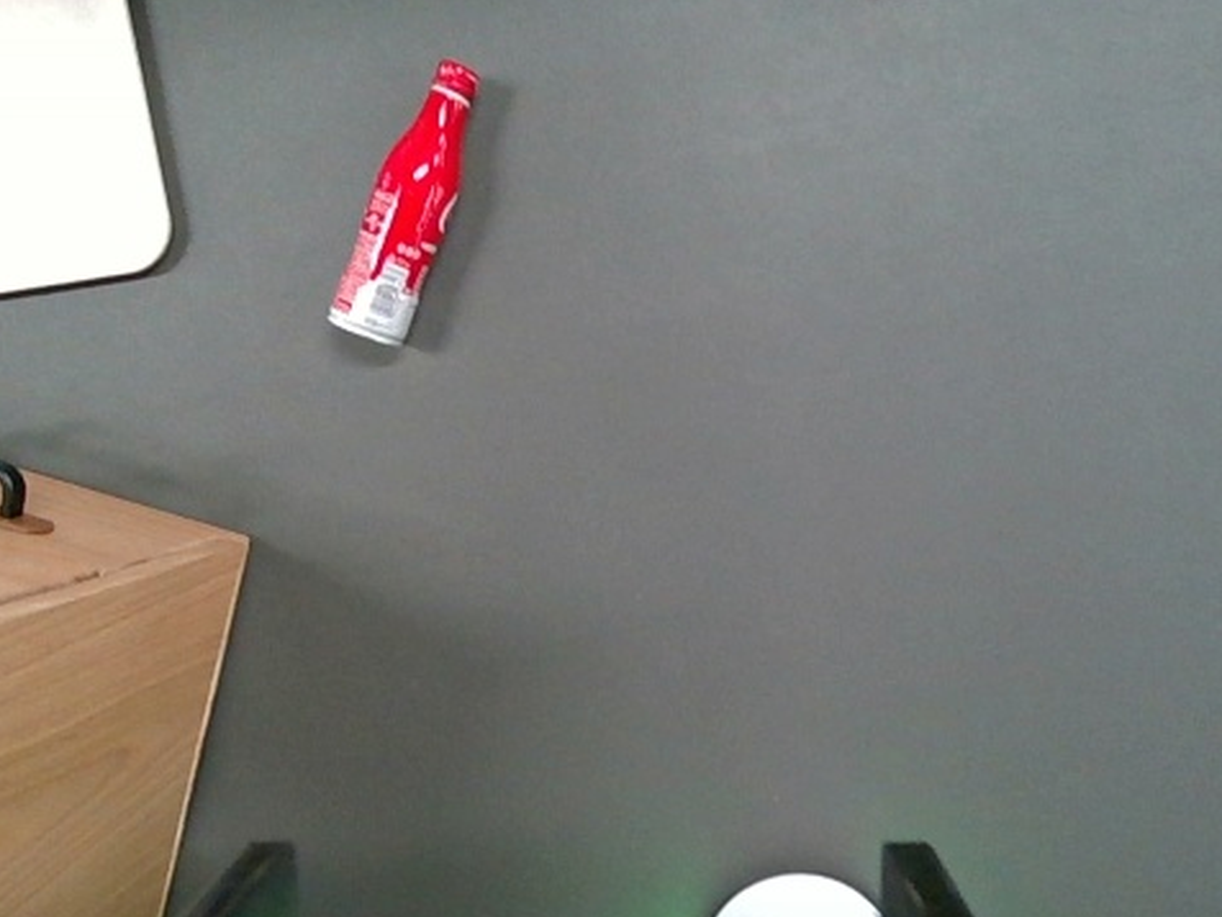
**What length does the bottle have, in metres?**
0.186 meters, roughly.

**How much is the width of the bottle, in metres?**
I'd put it at 0.051 meters.

